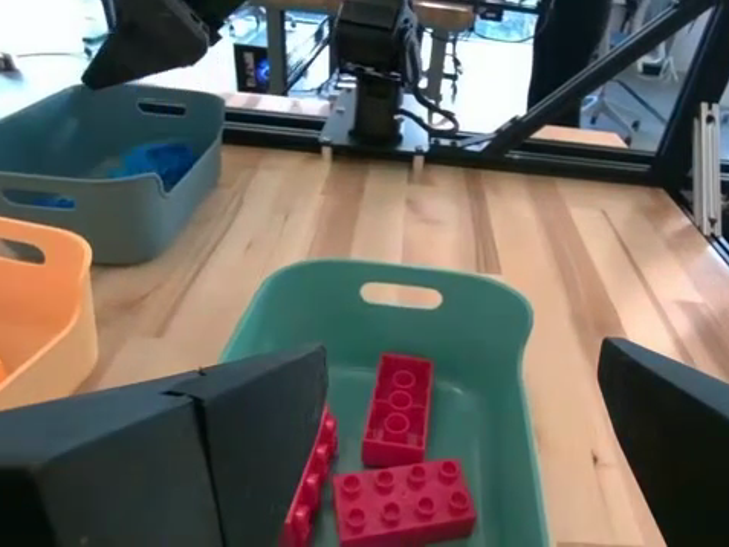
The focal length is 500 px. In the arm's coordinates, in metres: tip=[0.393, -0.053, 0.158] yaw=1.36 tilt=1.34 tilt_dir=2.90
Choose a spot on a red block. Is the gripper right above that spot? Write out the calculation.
Red block: pixel (404, 506)
Spot straight below the gripper: below the picture
Gap right in the picture ≈ 0.000 m
Gap up in the picture ≈ 0.052 m
Picture right, in the arm's axes = (cos(yaw), sin(yaw)) = (cos(1.36), sin(1.36)) = (0.209, 0.978)
Picture up, in the arm's axes = (-sin(yaw), cos(yaw)) = (-0.978, 0.209)
Move = gap right · picture right + gap up · picture up = 0.000 · (0.209, 0.978) + 0.052 · (-0.978, 0.209) = (-0.051, 0.011) m
New position = tip + move = (0.393, -0.053) + (-0.051, 0.011) = (0.342, -0.042) m
Length of the move = √((-0.051)² + 0.011²) = 0.052 m
Lined up (within 0.02 m)? 0.052 ≥ 0.02, so no
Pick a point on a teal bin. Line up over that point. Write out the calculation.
Teal bin: pixel (309, 309)
Spot straight below the gripper: below the picture
Gap right in the picture ≈ -0.061 m
Gap up in the picture ≈ 0.148 m
Picture right, in the arm's axes = (cos(yaw), sin(yaw)) = (cos(1.36), sin(1.36)) = (0.209, 0.978)
Picture up, in the arm's axes = (-sin(yaw), cos(yaw)) = (-0.978, 0.209)
Move = gap right · picture right + gap up · picture up = -0.061 · (0.209, 0.978) + 0.148 · (-0.978, 0.209) = (-0.157, -0.029) m
New position = tip + move = (0.393, -0.053) + (-0.157, -0.029) = (0.236, -0.082) m
Length of the move = √((-0.157)² + (-0.029)²) = 0.160 m
Lined up already (within 0.02 m)? 0.160 ≥ 0.02, so no
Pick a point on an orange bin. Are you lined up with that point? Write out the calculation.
Orange bin: pixel (20, 300)
Spot straight below the gripper: below the picture
Gap right in the picture ≈ -0.243 m
Gap up in the picture ≈ 0.163 m
Picture right, in the arm's axes = (cos(yaw), sin(yaw)) = (cos(1.36), sin(1.36)) = (0.209, 0.978)
Picture up, in the arm's axes = (-sin(yaw), cos(yaw)) = (-0.978, 0.209)
Move = gap right · picture right + gap up · picture up = -0.243 · (0.209, 0.978) + 0.163 · (-0.978, 0.209) = (-0.210, -0.204) m
New position = tip + move = (0.393, -0.053) + (-0.210, -0.204) = (0.183, -0.257) m
Length of the move = √((-0.210)² + (-0.204)²) = 0.293 m
Lined up (within 0.02 m)? 0.293 ≥ 0.02, so no
